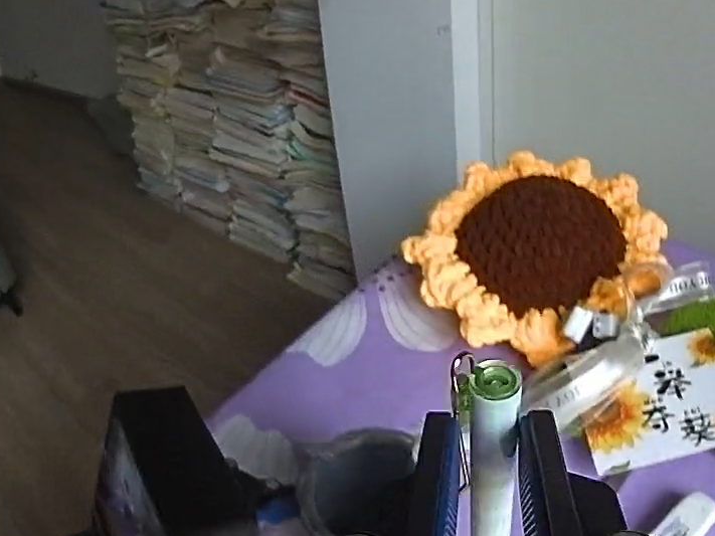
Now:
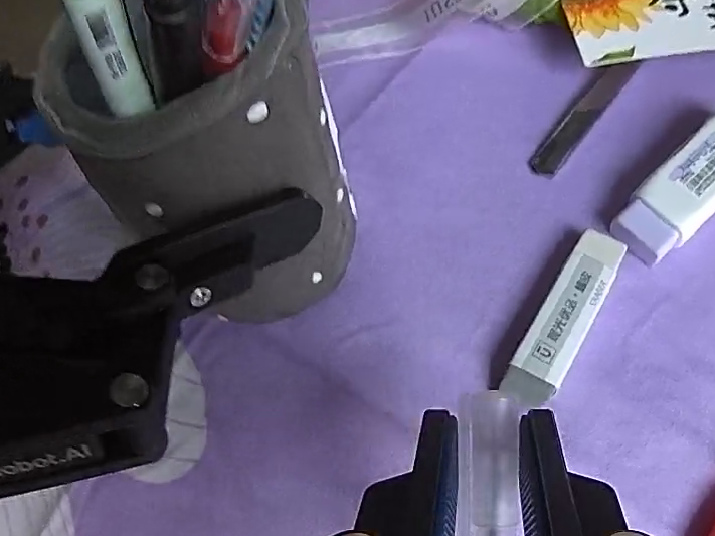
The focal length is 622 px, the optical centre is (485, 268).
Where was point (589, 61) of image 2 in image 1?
[600, 472]
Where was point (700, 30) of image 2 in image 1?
[675, 441]
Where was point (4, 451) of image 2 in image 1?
moved
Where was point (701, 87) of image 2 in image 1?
[676, 475]
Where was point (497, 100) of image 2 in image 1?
hidden
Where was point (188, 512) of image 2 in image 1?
out of view
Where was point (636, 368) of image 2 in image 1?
out of view
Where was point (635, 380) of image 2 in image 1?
out of view
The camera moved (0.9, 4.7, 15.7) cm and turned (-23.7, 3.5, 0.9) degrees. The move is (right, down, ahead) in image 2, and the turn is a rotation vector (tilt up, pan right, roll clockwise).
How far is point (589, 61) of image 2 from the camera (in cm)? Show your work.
In image 1: (600, 472)
Lens distortion: too large to triangulate
Depth: about 22.7 cm
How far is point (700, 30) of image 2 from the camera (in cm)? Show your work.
In image 1: (675, 441)
Lens distortion: too large to triangulate
Depth: about 23.2 cm
